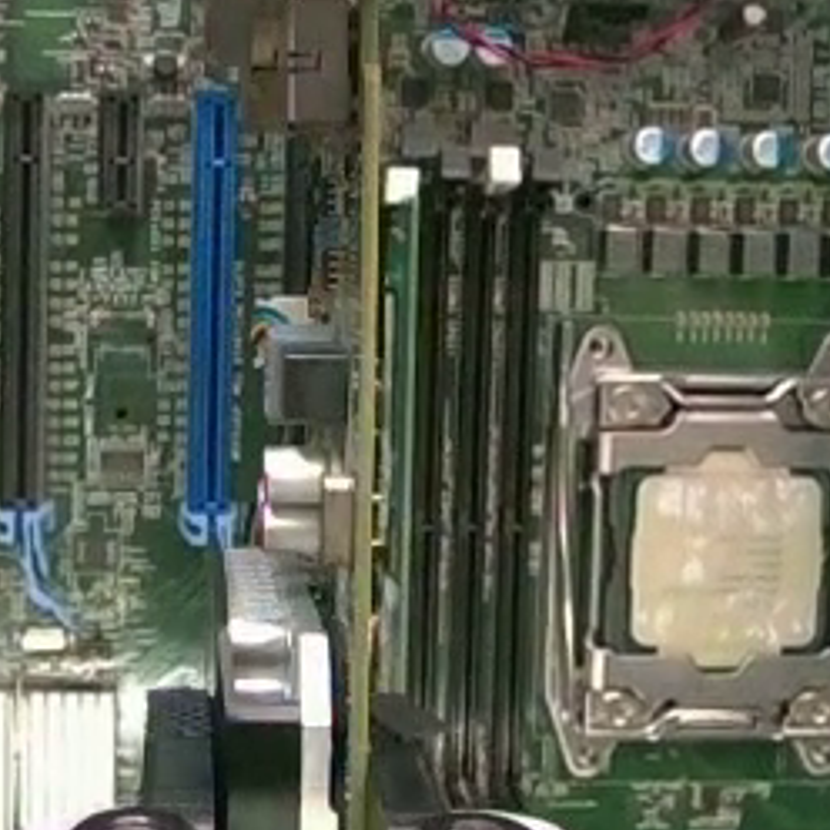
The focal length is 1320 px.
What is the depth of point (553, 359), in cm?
29.4
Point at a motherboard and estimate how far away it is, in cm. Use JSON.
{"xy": [741, 322], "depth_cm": 29.5}
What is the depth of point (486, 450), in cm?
29.4
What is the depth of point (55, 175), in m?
0.288
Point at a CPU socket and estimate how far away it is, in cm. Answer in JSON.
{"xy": [717, 607], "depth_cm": 29.3}
